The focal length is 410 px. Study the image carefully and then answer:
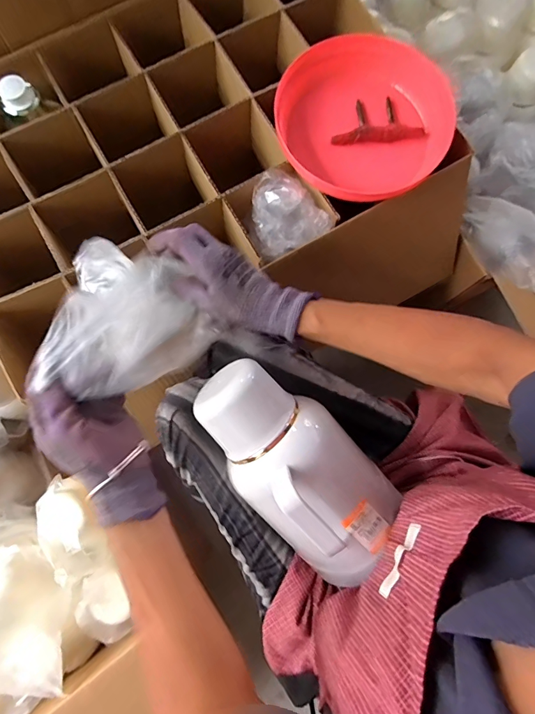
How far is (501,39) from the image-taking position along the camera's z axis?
853 millimetres

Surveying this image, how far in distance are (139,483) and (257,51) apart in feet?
2.308

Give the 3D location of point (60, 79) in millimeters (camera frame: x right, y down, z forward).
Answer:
(-332, -446, 663)

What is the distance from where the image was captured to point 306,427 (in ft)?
1.342

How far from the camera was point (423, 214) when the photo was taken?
62.7 cm

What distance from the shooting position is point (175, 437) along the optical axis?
1.505 feet

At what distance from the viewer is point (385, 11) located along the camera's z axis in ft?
2.838

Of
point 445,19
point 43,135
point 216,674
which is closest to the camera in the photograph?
point 216,674

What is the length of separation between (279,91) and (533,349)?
1.433ft

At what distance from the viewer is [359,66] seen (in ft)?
1.874

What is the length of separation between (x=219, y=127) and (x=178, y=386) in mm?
415

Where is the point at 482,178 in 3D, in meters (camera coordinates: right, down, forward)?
(0.399, -0.331, 0.765)

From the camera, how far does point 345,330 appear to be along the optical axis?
0.397 m

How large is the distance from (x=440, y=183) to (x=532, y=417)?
40.7 centimetres

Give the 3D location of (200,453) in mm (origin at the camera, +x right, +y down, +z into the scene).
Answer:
(-74, 107, 455)

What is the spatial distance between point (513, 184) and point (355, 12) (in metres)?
0.387

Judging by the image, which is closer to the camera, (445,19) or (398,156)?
(398,156)

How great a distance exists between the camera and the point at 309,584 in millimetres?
464

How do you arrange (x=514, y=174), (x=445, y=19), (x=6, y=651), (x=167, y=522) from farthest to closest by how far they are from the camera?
(x=445, y=19)
(x=514, y=174)
(x=6, y=651)
(x=167, y=522)

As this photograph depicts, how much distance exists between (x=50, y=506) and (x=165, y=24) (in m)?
0.794

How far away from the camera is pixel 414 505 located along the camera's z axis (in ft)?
1.201

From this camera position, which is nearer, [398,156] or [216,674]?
[216,674]

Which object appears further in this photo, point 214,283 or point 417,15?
point 417,15
